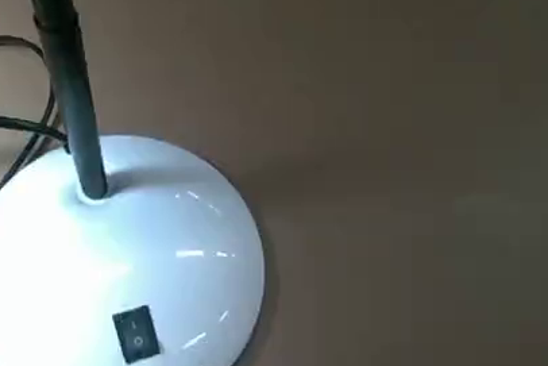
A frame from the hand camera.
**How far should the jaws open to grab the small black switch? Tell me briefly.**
The breadth of the small black switch is about 15 mm.

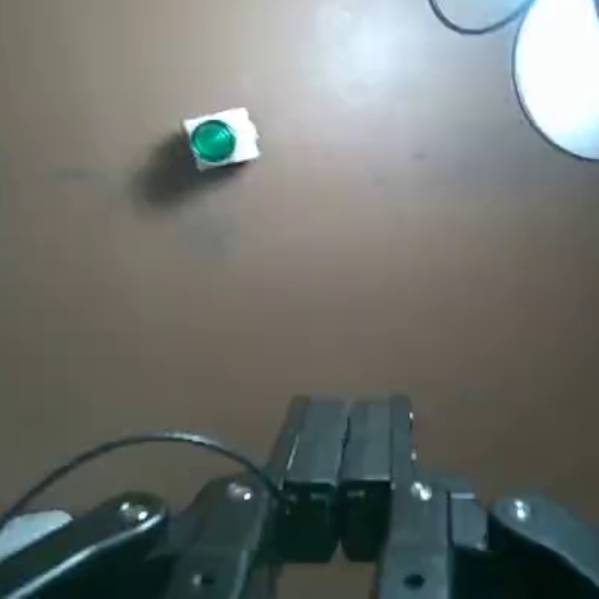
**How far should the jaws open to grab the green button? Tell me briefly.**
The breadth of the green button is about 23 mm.

